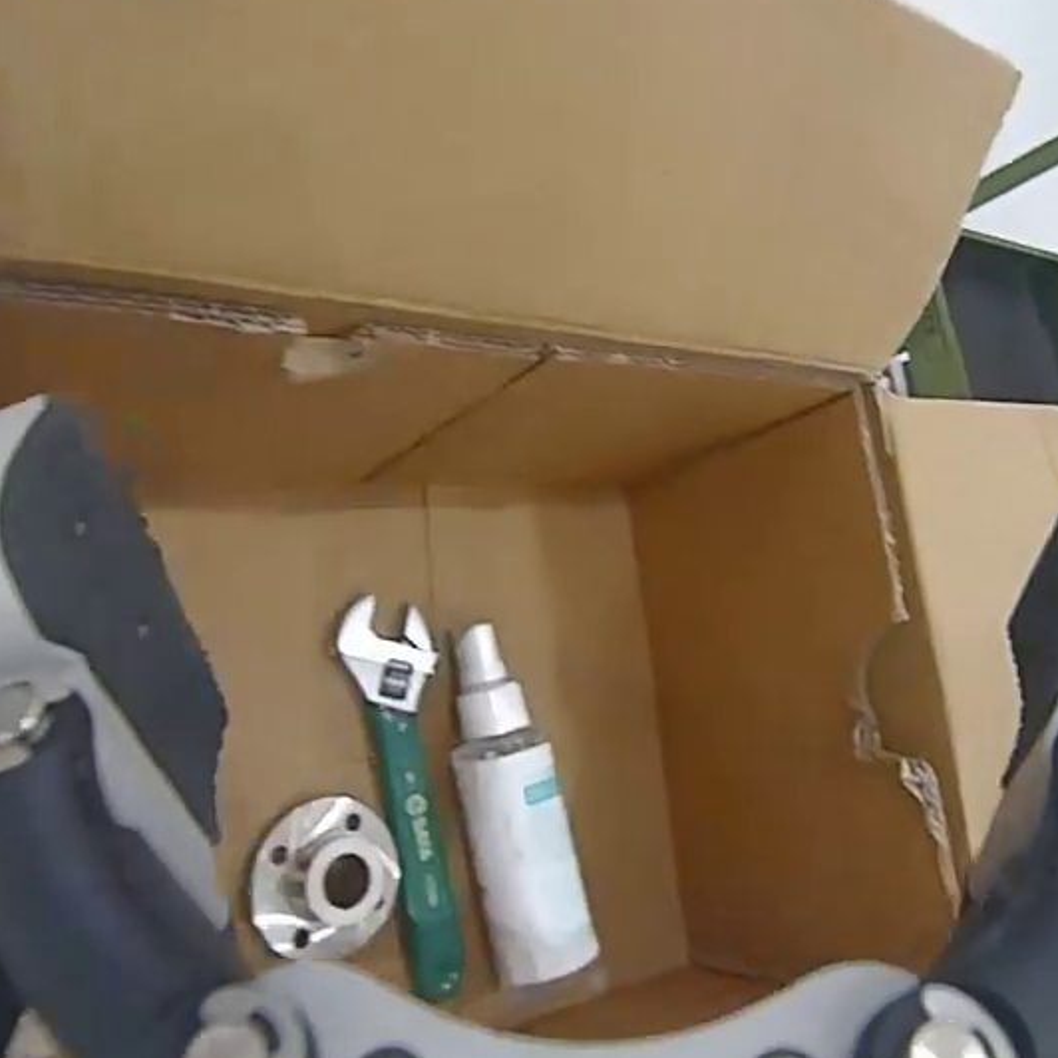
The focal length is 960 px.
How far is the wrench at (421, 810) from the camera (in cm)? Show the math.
Physical span ≈ 15.1 cm
Opposite edges: (373, 599), (462, 989)
Span in the image = sqrt((462 - 373)^2 + (989 - 599)^2) = 400 px
Distance from the camera = focal length * physical span / span in the image = 960 * 15.1 / 400 = 36.2 cm
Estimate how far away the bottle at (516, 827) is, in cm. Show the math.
Physical span ≈ 13.3 cm
Opposite edges: (469, 626), (553, 982)
Span in the image = sqrt((553 - 469)^2 + (982 - 626)^2) = 366 px
Distance from the camera = focal length * physical span / span in the image = 960 * 13.3 / 366 = 34.9 cm
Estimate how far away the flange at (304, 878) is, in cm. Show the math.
Physical span ≈ 5.3 cm
Opposite edges: (247, 878), (398, 878)
Span in the image = 398 - 247 = 151 px
Distance from the camera = focal length * physical span / span in the image = 960 * 5.3 / 151 = 33.7 cm
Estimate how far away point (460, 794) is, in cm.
36.5
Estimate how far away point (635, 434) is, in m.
0.38
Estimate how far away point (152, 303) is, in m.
0.22
